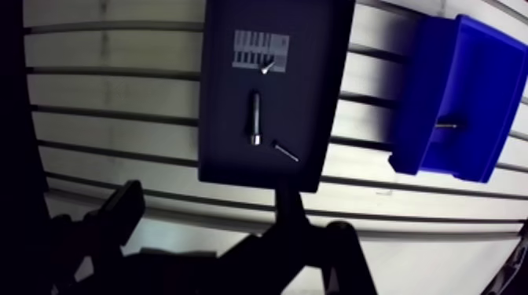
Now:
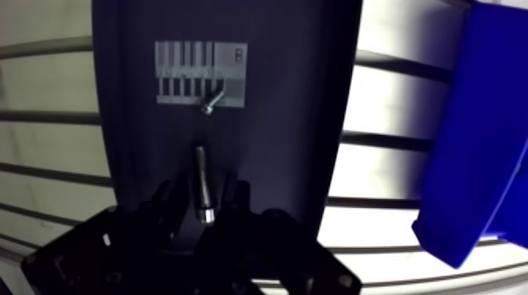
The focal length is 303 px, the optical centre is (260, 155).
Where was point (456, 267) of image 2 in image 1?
[414, 174]
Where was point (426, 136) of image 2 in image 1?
[393, 97]
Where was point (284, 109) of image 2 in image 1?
[307, 75]
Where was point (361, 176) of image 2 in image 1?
[352, 123]
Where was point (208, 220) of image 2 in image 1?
[256, 142]
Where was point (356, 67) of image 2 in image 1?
[349, 53]
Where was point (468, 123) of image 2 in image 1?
[417, 87]
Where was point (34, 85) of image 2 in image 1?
[138, 50]
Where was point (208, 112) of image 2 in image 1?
[264, 73]
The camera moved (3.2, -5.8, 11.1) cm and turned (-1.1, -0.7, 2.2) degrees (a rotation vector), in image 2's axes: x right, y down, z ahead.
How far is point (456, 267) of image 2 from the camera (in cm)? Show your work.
Same point in image 1: (414, 174)
Lens distortion: too large to triangulate
Depth by eye ≈ 13.8 cm
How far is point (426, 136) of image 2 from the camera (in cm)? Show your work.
Same point in image 1: (393, 97)
Lens distortion: too large to triangulate
Depth by eye ≈ 17.9 cm
